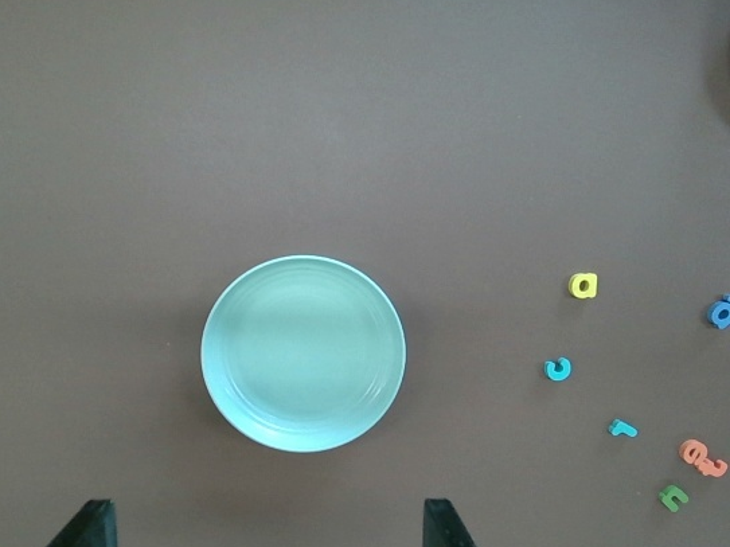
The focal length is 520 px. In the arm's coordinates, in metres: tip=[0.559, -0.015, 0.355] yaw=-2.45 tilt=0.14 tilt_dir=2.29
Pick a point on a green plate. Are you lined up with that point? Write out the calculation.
Green plate: pixel (304, 355)
Going straight down, the gripper lands at: (291, 296)
Error right in the picture ≈ 0.012 m
Error up in the picture ≈ -0.061 m
Picture right, in the arm's axes = (cos(yaw), sin(yaw)) = (cos(-2.45), sin(-2.45)) = (-0.770, -0.638)
Picture up, in the arm's axes = (-sin(yaw), cos(yaw)) = (0.638, -0.770)
Move = error right × picture right + error up × picture up = 0.012 × (-0.770, -0.638) + (-0.061) × (0.638, -0.770) = (-0.048, 0.039) m
New position = tip + move = (0.559, -0.015) + (-0.048, 0.039) = (0.511, 0.024) m
Distance to move = √((-0.048)² + 0.039²) = 0.062 m
Lined up (within 0.02 m)? 0.062 ≥ 0.02, so no
